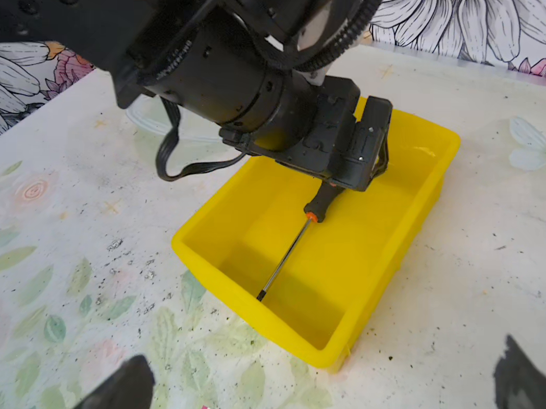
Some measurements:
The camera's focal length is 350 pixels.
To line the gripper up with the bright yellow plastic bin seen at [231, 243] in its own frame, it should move 9.7 centimeters to the left and 14.7 centimeters down.
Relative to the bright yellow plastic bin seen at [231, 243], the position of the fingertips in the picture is lower.
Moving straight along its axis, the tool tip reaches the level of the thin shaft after 25.7 centimeters.
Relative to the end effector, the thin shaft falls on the left.
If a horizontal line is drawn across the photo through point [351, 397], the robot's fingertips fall above it.
